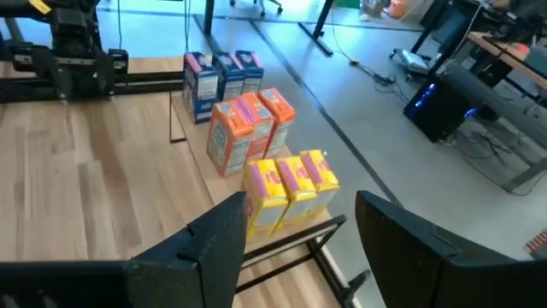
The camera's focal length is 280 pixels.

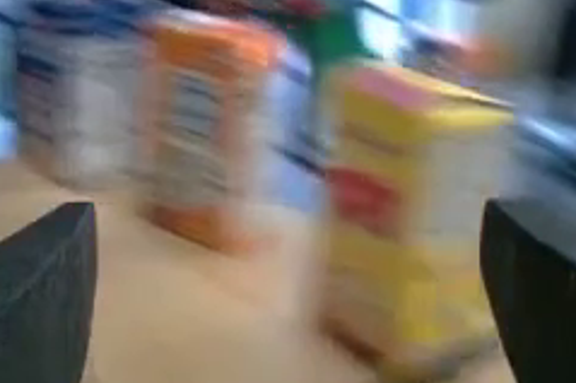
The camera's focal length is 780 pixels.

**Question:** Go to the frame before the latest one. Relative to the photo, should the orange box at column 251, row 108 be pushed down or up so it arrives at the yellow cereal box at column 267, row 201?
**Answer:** down

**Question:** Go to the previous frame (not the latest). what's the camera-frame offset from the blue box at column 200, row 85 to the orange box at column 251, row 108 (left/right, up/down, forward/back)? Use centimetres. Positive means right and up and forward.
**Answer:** (+10, -5, -3)

